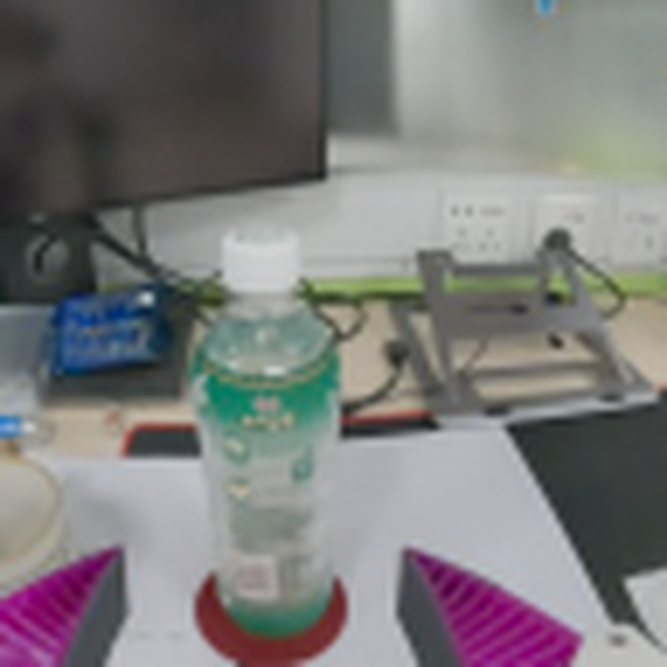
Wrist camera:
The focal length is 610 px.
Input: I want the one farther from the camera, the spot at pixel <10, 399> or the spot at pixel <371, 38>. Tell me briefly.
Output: The spot at pixel <371, 38>.
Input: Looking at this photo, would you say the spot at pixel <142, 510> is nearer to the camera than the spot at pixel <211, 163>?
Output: yes
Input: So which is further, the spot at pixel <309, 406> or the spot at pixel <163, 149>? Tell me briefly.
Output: The spot at pixel <163, 149> is further away.
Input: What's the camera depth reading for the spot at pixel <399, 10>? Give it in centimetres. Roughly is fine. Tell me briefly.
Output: The camera is 58 centimeters from the spot at pixel <399, 10>.
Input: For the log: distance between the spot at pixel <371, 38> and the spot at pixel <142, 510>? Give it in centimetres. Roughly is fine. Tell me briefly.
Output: Around 51 centimeters.
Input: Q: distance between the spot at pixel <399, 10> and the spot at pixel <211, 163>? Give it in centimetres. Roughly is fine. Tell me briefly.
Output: 27 centimeters
